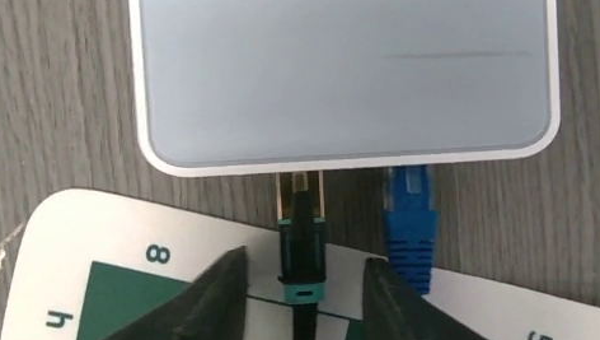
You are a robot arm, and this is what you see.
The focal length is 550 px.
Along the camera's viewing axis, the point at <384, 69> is 13 cm out.
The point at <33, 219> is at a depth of 15 cm.
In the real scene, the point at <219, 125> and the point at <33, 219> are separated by 7 cm, point to point.
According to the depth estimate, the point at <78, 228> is 15 cm from the camera.
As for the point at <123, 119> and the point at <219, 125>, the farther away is the point at <123, 119>.
